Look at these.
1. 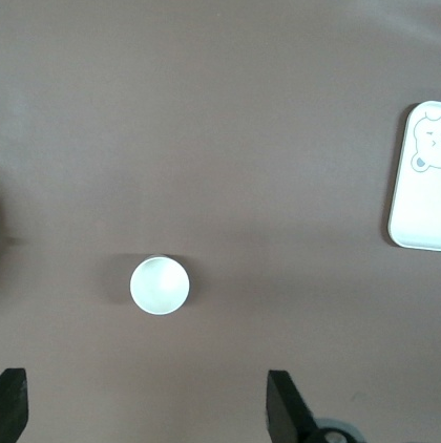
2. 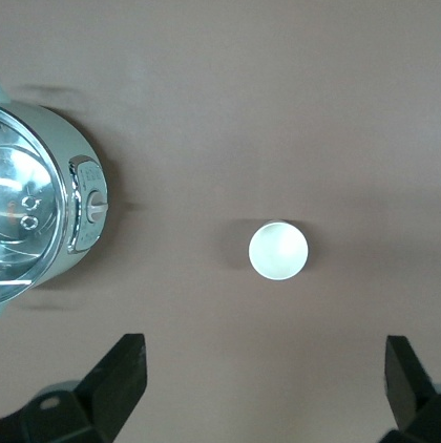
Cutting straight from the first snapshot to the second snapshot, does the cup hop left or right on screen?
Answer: Right.
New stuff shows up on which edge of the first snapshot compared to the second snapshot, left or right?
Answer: Right.
